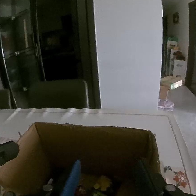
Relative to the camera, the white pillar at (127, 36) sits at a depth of 1131 millimetres.
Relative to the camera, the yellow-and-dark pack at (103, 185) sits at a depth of 234 millimetres.
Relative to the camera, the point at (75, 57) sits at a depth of 1507 millimetres.
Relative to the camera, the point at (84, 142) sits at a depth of 246 millimetres.
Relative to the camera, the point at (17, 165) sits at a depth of 193 millimetres.
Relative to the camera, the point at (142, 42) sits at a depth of 1127 millimetres.
